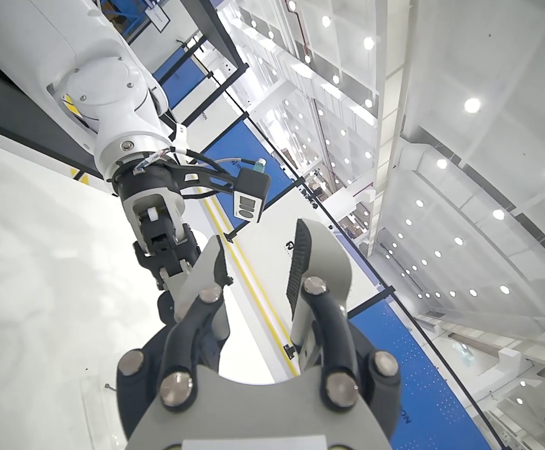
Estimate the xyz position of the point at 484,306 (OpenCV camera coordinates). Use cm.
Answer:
(390.5, 150.3, 393.1)

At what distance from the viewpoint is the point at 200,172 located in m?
0.246

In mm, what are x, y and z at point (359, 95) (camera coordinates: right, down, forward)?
(1315, -1963, 3256)

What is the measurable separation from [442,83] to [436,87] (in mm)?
79

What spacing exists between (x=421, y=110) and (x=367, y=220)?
247.2cm

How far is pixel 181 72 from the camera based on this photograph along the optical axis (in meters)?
2.117

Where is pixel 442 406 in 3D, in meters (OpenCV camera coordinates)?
(1.021, 1.094, 1.277)

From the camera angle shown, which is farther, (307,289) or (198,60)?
(198,60)

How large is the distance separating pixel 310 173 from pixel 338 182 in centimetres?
65.5

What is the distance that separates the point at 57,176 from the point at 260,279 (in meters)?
1.641

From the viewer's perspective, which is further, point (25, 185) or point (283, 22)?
point (283, 22)

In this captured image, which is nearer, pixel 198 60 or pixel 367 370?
pixel 367 370

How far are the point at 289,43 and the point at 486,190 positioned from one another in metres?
3.650

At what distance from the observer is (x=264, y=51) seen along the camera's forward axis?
387.4 cm

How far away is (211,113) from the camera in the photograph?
2.103 metres

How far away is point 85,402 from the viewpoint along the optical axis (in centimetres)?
24.2

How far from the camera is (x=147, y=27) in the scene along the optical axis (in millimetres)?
1860

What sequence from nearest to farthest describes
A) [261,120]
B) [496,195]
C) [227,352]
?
[227,352] < [496,195] < [261,120]

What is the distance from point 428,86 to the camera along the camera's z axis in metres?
2.480

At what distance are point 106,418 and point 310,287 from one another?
0.342 meters

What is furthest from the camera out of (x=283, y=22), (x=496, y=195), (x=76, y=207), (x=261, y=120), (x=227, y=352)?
(x=261, y=120)

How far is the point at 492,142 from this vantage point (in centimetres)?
226.2

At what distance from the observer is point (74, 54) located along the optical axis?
0.189 metres
